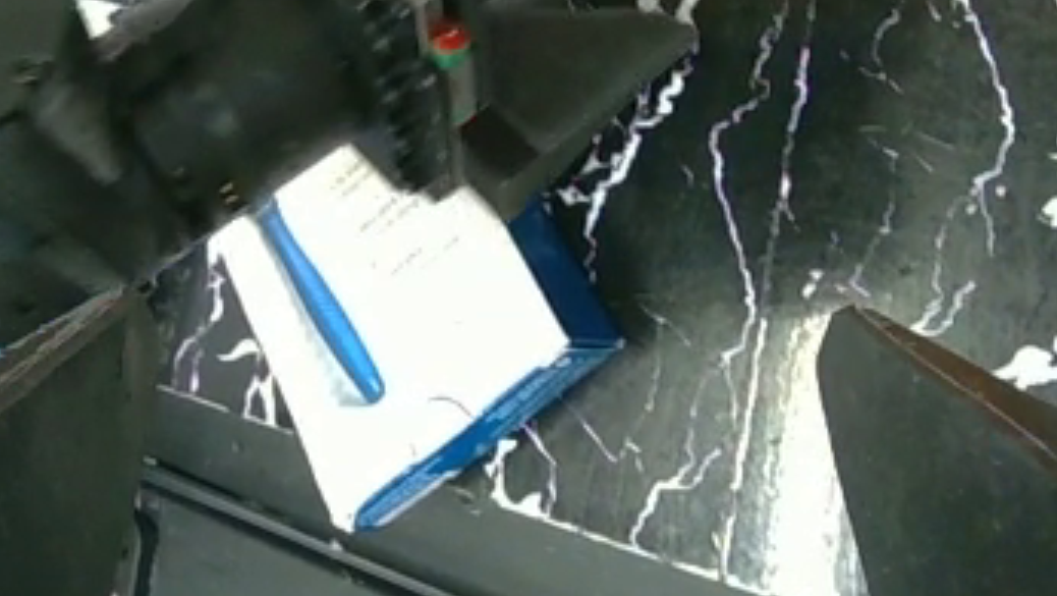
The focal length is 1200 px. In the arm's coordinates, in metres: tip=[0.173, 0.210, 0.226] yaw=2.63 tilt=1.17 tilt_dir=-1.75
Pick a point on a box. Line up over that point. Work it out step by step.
Box: pixel (416, 325)
Going straight down, the gripper lands at: (984, 370)
Offset right in the image: about -0.163 m
Offset up in the image: about 0.019 m
Image right, in the arm's axes = (cos(yaw), sin(yaw)) = (cos(2.63), sin(2.63)) = (-0.872, 0.490)
Image up, in the arm's axes = (-sin(yaw), cos(yaw)) = (-0.490, -0.872)
Move = offset right * image right + offset up * image up = -0.163 * (-0.872, 0.490) + 0.019 * (-0.490, -0.872) = (0.133, -0.096) m
Goal = tip + move = (0.173, 0.210) + (0.133, -0.096) = (0.306, 0.114) m
Length of the move = sqrt(0.133^2 + (-0.096)^2) = 0.164 m
Lined up already (within 0.02 m)? 0.164 >= 0.02, so no
